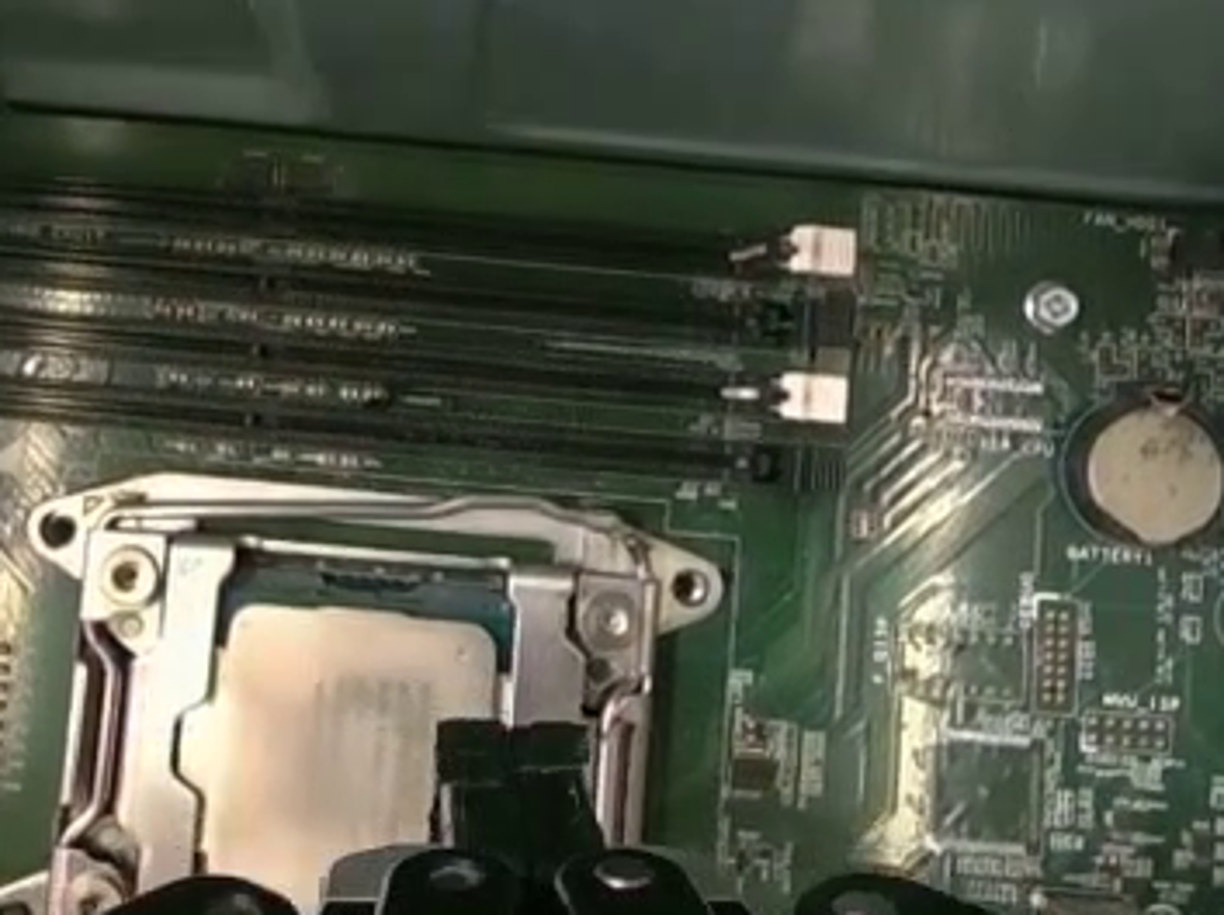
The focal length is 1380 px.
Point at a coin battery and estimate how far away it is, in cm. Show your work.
Location: (1145, 466)
Edge pixels: (1087, 413), (1205, 530)
Size in pixels = sqrt((1205 - 1087)^2 + (530 - 413)^2) = 166 px
Physical size: about 2.3 cm
Distance from the camera = focal length * physical size / size in pixels = 1380 * 2.3 / 166 = 19.1 cm
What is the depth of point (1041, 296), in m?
0.21
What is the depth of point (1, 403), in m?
0.20
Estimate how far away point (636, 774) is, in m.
0.20
